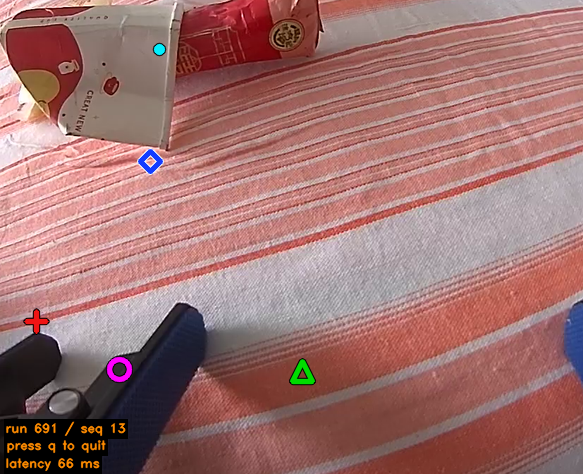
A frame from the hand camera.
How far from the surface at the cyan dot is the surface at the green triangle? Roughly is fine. about 124 mm
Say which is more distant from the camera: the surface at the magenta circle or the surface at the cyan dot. the surface at the cyan dot
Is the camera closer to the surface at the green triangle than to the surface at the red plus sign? yes
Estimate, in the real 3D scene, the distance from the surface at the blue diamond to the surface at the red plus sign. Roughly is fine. about 76 mm
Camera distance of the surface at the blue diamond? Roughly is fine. about 162 mm
